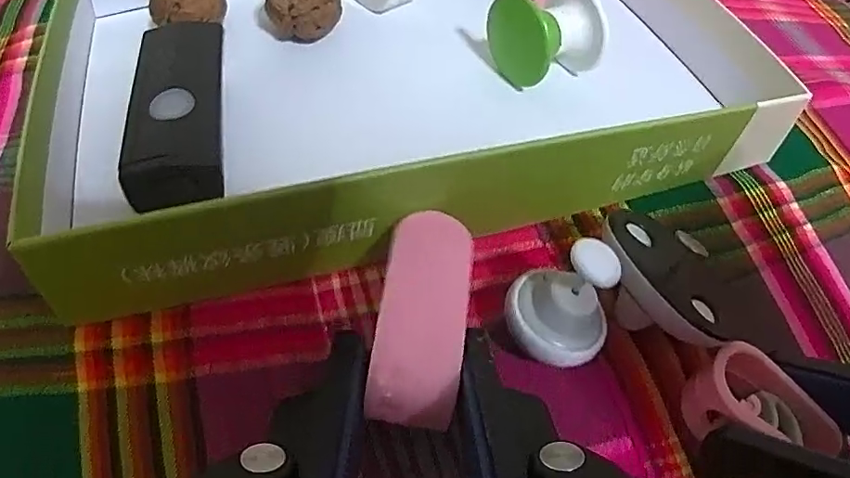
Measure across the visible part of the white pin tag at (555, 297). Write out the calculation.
Real span ~ 2.2 cm
Endpoints: (510, 287), (603, 309)
Span in pixels = sqrt((603 - 510)**2 + (309 - 287)**2) = 96 px
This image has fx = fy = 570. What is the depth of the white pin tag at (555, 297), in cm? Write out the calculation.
Depth = focal length * real span / span in pixels = 570 * 2.2 / 96 = 13.1 cm
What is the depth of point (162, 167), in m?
0.128
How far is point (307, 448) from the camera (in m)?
0.082
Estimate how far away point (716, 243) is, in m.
0.159
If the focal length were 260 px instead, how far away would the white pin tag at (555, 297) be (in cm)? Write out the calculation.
Depth = focal length * real span / span in pixels = 260 * 2.2 / 96 = 6.0 cm
